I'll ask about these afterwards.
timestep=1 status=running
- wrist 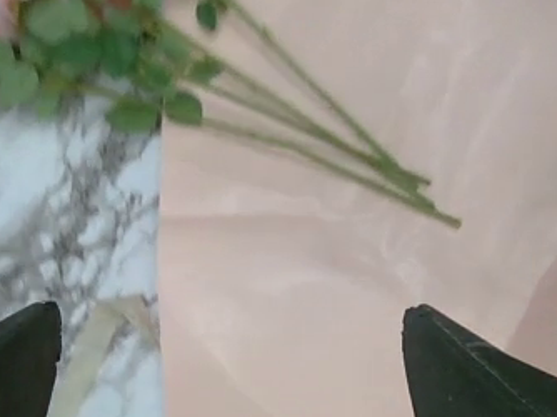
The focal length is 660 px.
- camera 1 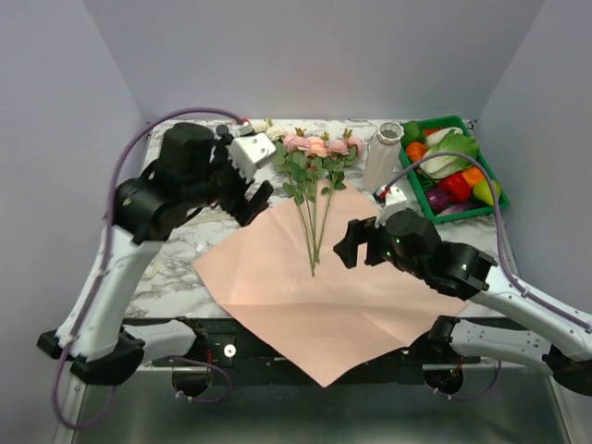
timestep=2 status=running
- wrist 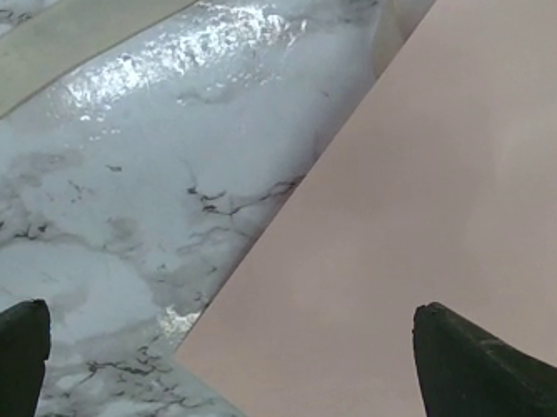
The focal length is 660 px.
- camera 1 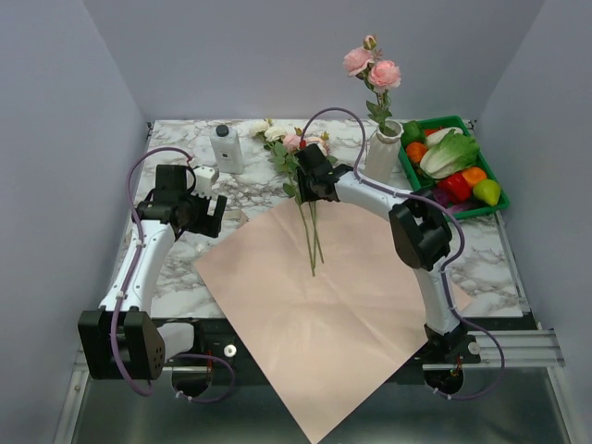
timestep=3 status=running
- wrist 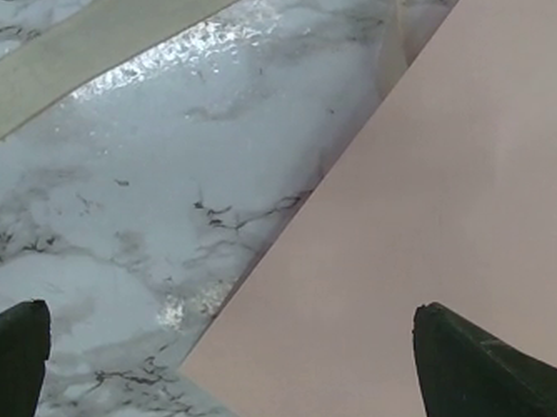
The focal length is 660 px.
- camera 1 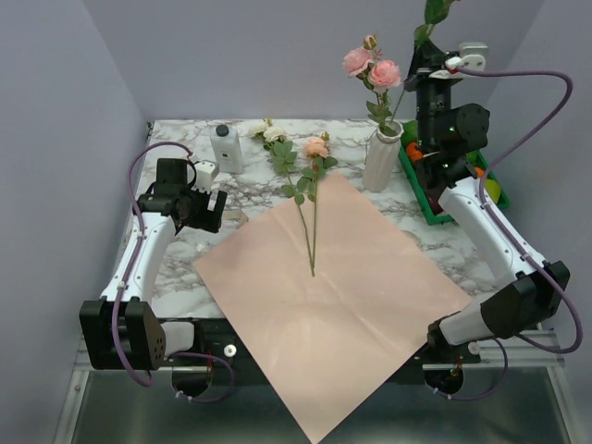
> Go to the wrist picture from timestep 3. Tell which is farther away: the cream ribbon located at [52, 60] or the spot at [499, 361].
The cream ribbon located at [52, 60] is the more distant one.
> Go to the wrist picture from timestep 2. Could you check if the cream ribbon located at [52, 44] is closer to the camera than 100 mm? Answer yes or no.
no
